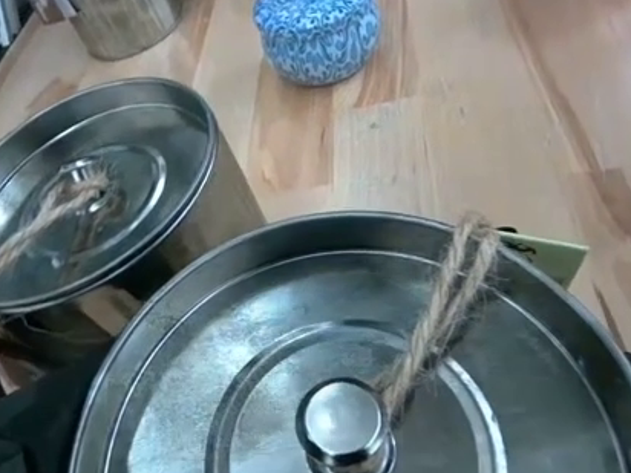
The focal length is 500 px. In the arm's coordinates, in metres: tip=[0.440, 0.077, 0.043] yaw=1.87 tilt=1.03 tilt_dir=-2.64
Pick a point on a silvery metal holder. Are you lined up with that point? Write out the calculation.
Silvery metal holder: pixel (351, 398)
Spot straight below the gripper: (351, 342)
Offset right in the image ≈ 0.006 m
Offset up in the image ≈ -0.023 m
Image right, in the arm's axes = (cos(yaw), sin(yaw)) = (cos(1.87), sin(1.87)) = (-0.295, 0.956)
Image up, in the arm's axes = (-sin(yaw), cos(yaw)) = (-0.956, -0.295)
Move = offset right · image right + offset up · image up = 0.006 · (-0.295, 0.956) + (-0.023) · (-0.956, -0.295) = (0.020, 0.013) m
Goal = tip + move = (0.440, 0.077) + (0.020, 0.013) = (0.460, 0.090) m
Length of the move = √(0.020² + 0.013²) = 0.024 m
Lined up (within 0.02 m)? 0.024 ≥ 0.02, so no
